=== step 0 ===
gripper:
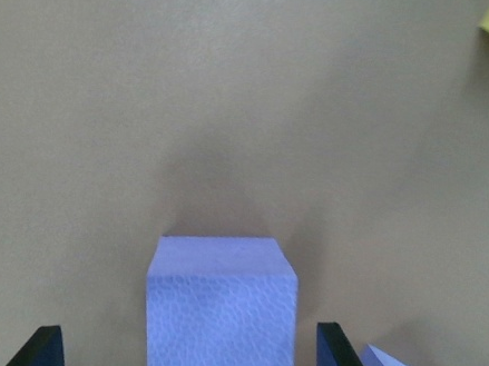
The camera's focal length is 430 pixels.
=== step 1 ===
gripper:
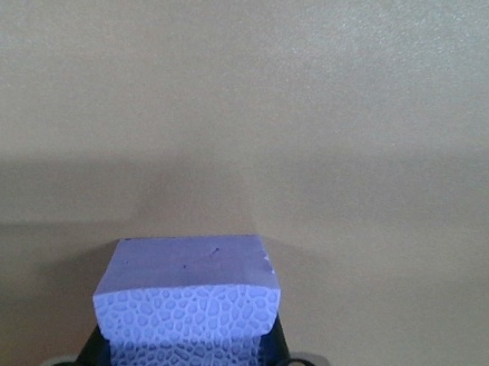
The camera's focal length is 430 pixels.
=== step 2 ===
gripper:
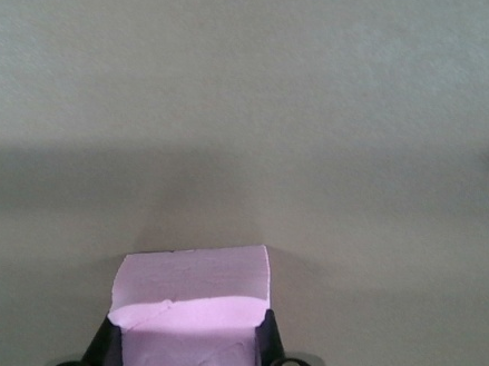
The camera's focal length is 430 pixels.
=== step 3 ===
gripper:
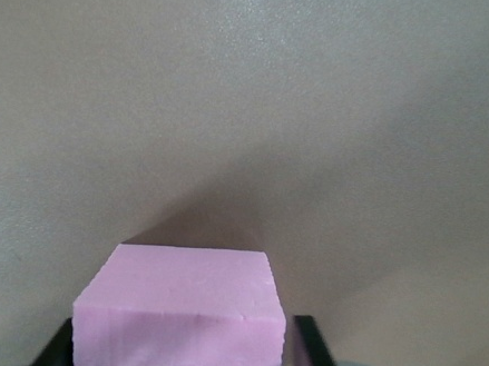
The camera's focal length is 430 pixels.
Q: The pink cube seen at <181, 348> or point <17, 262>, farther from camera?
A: Point <17, 262>
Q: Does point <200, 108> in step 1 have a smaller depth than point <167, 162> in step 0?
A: Yes
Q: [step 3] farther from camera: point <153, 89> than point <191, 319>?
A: Yes
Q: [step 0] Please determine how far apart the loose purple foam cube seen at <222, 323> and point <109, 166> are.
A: Roughly 10.1 centimeters
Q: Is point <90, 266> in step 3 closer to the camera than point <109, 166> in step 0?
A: Yes
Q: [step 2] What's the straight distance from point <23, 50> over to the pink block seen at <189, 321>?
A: Roughly 13.6 centimeters
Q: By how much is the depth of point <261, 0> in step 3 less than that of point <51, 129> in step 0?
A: 4.5 centimeters
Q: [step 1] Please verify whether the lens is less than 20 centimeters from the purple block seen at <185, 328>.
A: Yes
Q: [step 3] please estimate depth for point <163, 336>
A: Roughly 11.9 centimeters
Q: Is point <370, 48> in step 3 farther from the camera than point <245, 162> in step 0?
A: No
